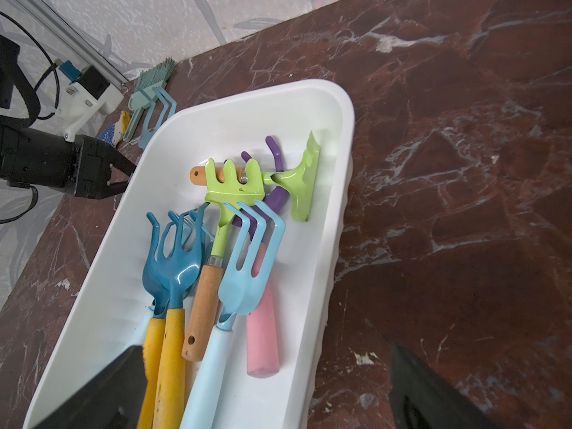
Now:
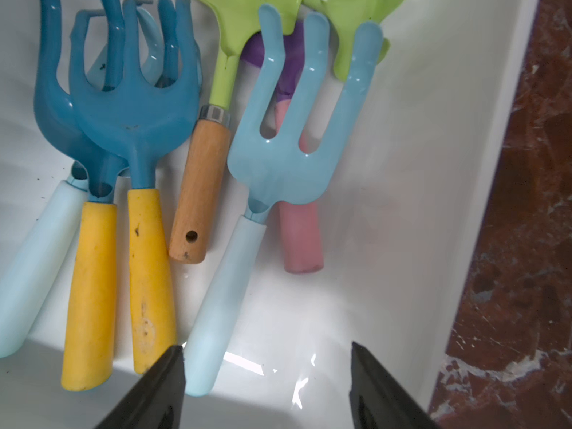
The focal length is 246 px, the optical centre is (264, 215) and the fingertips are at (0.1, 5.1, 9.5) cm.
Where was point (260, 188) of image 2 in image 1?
[231, 304]
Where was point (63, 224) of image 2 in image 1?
[143, 331]
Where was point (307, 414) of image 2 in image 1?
out of view
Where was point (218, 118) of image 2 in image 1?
[213, 263]
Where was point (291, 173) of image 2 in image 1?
[245, 292]
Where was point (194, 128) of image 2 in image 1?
[200, 270]
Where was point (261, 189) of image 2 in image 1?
[231, 304]
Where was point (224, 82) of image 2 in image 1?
[218, 242]
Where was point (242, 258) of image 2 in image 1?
[214, 357]
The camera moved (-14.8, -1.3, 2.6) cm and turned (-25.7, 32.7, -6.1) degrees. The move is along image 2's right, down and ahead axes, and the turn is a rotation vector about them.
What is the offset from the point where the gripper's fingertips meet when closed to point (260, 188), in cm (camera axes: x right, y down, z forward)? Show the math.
Same point in image 1: (231, 304)
Lens distortion: small
With the camera's turn undone = (231, 304) rotated by (25.7, -32.7, 6.1) degrees = (55, 182)
Shift in x = 55 - 260 = -205 px
Pixels from centre = 55 - 264 = -209 px
Depth = (focal length * move right - pixels from centre * move ahead) / shift = (246 * (-14.8) - (-209) * 2.6) / (-205) = (-3640.8 - (-543.4)) / (-205) = -3097.4 / (-205) = 15.1 cm
Right of the camera: about -0.3 cm
Down from the camera: about -1.5 cm
Offset = (right, down, depth) - fingertips = (-0.3, -1.5, 15.1) - (0.1, 5.1, 9.5) = (-0.4, -6.6, 5.6) cm
Is that point where the fingertips would close? no
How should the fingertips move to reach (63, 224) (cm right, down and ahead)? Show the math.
Same point in image 1: (143, 331)
Lens distortion: small
With the camera's turn undone = (143, 331) rotated by (25.7, -32.7, 6.1) degrees = (-114, 214)
Shift in x = -114 - 63 = -177 px
Pixels from centre = -114 - 264 = -378 px
Depth = (focal length * move right - pixels from centre * move ahead) / shift = (246 * (-14.8) - (-378) * 2.6) / (-177) = (-3640.8 - (-982.8)) / (-177) = -2658 / (-177) = 15.0 cm
Right of the camera = (x - centre x) * depth / focal length = (63 - 264) * 15.0 / 246 = -12.3 cm
Down from the camera = (y - centre y) * depth / focal length = (224 - 215) * 15.0 / 246 = 0.5 cm
Offset = (right, down, depth) - fingertips = (-12.3, 0.5, 15.0) - (0.1, 5.1, 9.5) = (-12.4, -4.6, 5.5) cm
Is that point where the fingertips would close? no
